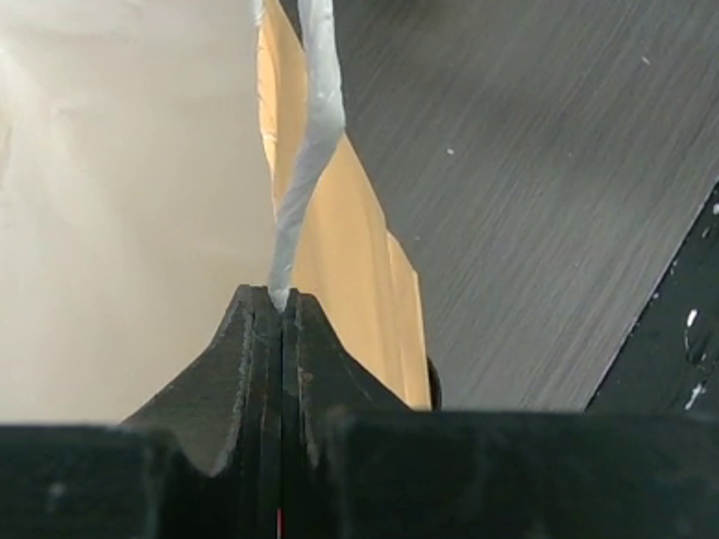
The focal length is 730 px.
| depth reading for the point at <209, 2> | 23.2 cm |
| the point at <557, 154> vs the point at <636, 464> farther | The point at <557, 154> |
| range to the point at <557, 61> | 62.9 cm |
